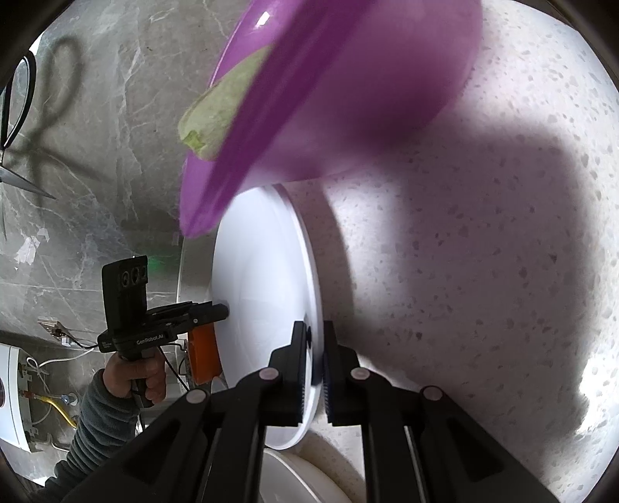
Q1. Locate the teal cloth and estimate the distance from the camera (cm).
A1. I'd need a view that shows the teal cloth, and this one doesn't.

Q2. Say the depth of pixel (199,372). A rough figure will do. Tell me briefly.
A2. Pixel (199,372) has a depth from the camera of 27 centimeters.

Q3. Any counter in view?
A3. yep

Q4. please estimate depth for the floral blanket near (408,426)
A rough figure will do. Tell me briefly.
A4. I'd need a view that shows the floral blanket, and this one doesn't.

